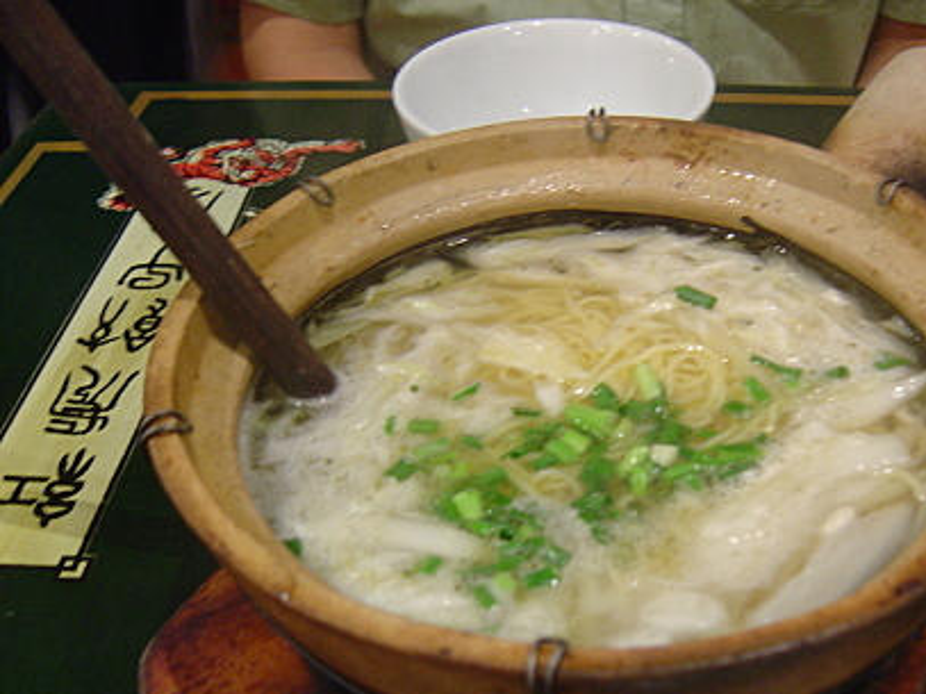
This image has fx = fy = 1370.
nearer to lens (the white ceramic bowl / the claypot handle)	The claypot handle
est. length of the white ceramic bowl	12.3 cm
